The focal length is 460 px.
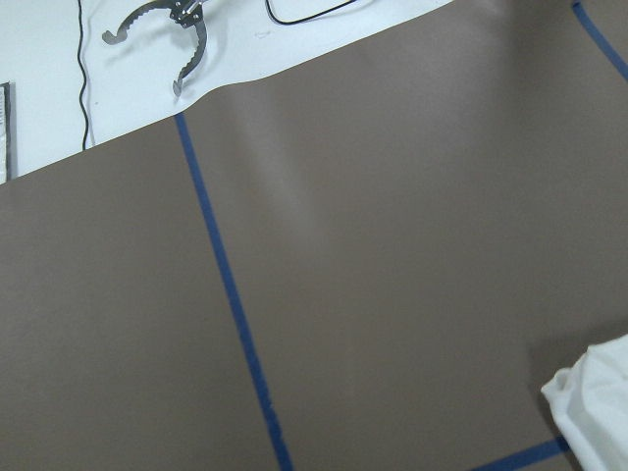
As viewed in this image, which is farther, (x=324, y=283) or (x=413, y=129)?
(x=413, y=129)

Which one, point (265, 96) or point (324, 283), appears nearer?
point (324, 283)

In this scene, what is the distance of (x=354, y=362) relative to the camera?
36.0 centimetres

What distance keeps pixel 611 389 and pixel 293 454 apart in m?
0.232

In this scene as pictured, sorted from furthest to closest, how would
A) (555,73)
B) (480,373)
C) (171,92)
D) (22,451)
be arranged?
(171,92) > (555,73) > (22,451) > (480,373)

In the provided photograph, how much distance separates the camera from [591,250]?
35.9cm

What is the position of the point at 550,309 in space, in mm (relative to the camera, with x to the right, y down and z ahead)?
(181, 55, 349)

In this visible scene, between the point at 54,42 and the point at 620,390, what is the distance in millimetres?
839

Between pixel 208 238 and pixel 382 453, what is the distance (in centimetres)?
23.3

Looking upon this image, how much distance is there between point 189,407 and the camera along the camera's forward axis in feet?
1.214

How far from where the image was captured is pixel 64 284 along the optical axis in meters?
0.432

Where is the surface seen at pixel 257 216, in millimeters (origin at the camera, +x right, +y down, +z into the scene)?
(-53, -20, 422)

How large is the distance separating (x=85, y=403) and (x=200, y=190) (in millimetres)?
212

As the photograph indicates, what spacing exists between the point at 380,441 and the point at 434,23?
1.313 feet

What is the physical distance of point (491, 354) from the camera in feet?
1.132

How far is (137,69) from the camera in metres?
0.659

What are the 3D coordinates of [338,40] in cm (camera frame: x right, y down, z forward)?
(3.2, -26.8, 61.9)

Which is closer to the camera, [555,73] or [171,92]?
[555,73]

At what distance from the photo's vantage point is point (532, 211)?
0.378m

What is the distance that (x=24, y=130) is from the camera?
65.0 centimetres

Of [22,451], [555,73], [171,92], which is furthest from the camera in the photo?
[171,92]

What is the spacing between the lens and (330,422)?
347mm

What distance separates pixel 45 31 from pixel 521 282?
30.73 inches
